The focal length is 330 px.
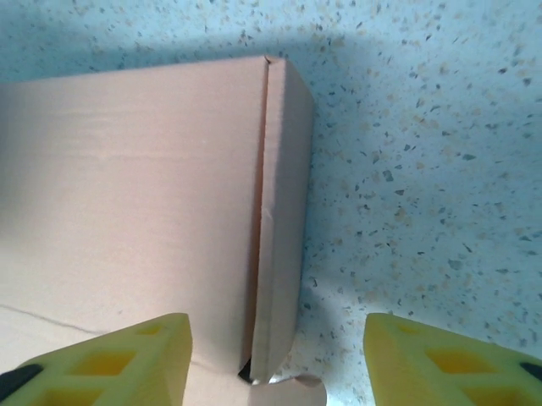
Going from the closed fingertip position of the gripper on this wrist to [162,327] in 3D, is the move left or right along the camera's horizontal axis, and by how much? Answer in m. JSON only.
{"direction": "left", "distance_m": 0.028}

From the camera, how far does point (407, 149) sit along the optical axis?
127 millimetres

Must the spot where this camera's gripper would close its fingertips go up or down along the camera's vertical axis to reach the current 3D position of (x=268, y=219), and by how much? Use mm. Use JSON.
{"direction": "up", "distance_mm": 31}

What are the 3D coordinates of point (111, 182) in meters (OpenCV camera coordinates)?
(-0.061, -0.009, 0.125)

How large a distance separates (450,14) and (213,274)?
0.129 metres

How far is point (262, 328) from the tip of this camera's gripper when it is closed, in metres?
0.010

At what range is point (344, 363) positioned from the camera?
131 millimetres

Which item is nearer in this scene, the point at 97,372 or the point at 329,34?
the point at 97,372

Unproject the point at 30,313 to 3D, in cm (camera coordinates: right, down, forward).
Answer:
(-10.2, 4.5, 13.9)

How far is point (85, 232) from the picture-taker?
12.9 cm

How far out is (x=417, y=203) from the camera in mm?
125

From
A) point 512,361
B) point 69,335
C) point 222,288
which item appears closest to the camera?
point 512,361

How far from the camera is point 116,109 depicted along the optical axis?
0.412 ft

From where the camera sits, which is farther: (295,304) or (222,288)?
(295,304)

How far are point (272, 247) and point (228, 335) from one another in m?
0.032

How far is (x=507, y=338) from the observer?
0.112 metres

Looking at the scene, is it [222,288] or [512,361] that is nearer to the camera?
[512,361]

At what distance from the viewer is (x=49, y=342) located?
0.440 feet

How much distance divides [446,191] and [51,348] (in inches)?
6.60

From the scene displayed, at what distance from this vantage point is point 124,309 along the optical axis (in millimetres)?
120

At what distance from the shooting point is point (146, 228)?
117 millimetres

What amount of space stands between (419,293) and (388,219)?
0.030m

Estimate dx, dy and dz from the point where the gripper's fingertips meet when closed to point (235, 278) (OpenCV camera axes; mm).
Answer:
(-13, -12, 11)

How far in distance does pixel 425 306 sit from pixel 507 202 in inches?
1.84

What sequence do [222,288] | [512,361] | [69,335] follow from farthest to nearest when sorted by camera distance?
[69,335], [222,288], [512,361]

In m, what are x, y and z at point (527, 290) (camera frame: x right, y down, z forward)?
(0.086, 0.029, 0.111)

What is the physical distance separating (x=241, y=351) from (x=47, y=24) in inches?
9.08
